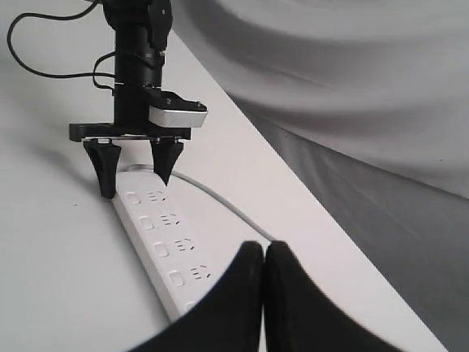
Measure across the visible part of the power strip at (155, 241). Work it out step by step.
True size ≈ 7.3 cm
Edge pixels: (136, 251), (188, 225)
Size in pixels = sqrt((188 - 136)^2 + (251 - 225)^2) = 58 px
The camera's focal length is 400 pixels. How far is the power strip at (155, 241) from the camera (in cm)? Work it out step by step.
Depth = focal length * true size / size in pixels = 400 * 7.3 / 58 = 50.3 cm
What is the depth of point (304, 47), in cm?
124.4
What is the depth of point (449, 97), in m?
1.00
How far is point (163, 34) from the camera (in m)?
0.49
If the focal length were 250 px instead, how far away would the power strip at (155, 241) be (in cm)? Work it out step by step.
Depth = focal length * true size / size in pixels = 250 * 7.3 / 58 = 31.5 cm
